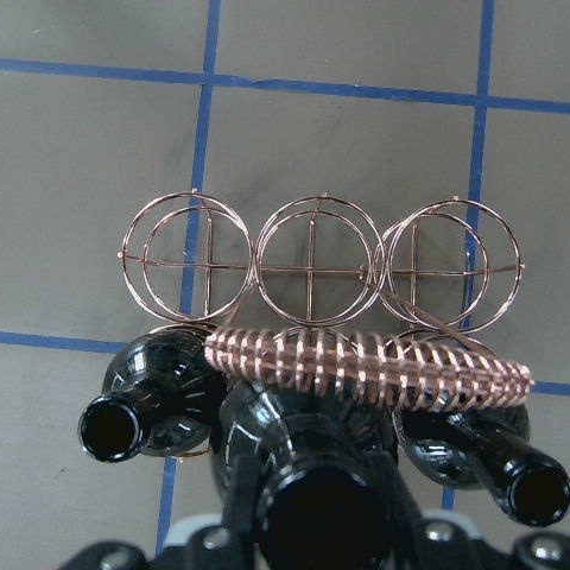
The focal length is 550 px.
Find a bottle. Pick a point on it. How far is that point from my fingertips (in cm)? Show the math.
Where the fingertips would meet: at (312, 488), depth ≈ 16.0 cm
Bottle: at (156, 406), depth ≈ 23.9 cm
Ahead = object depth - fingertip depth = 23.9 - 16.0 = 7.9 cm
Right of the fingertips ≈ -6.3 cm
Down from the fingertips ≈ -0.6 cm
Straight-line distance = √(ahead² + right² + down²) = √(7.9² + (-6.3)² + (-0.6)²) = 10.1 cm
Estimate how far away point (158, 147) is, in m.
0.478
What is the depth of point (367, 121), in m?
0.474
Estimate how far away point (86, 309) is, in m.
0.478
